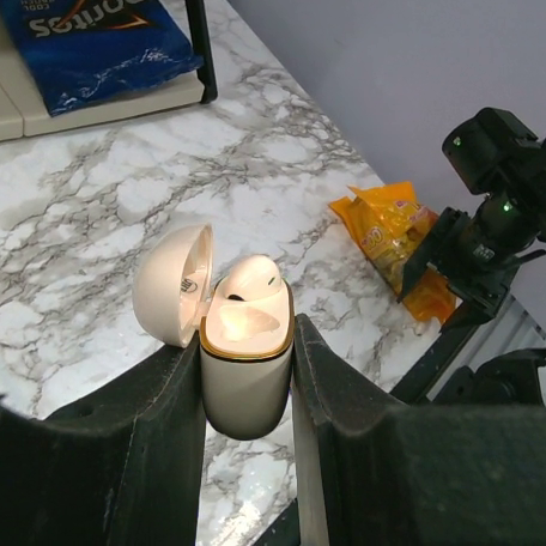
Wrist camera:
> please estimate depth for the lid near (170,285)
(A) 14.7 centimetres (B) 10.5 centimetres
(B)
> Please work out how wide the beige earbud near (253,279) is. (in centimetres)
1.6 centimetres.
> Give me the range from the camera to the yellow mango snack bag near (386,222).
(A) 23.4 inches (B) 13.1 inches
(A)
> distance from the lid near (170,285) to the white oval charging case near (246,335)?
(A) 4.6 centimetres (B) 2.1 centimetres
(B)
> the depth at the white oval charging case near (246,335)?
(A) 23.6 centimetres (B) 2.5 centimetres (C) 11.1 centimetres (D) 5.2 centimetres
(C)
